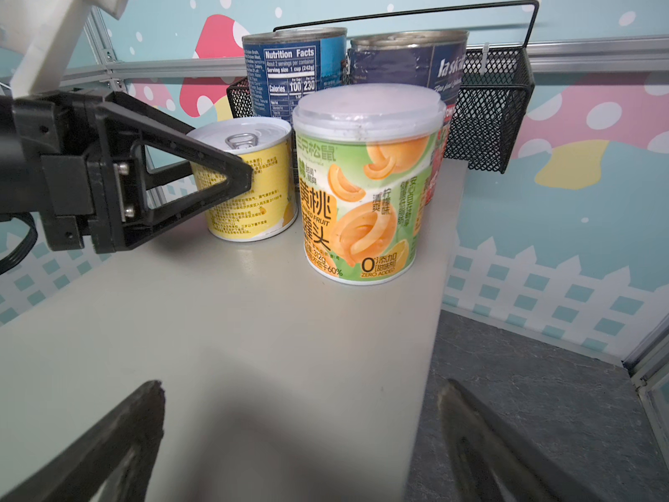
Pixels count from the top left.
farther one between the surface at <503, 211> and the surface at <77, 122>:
The surface at <503, 211>
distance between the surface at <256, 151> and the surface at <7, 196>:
0.128 metres
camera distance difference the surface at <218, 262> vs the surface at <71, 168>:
0.068 metres
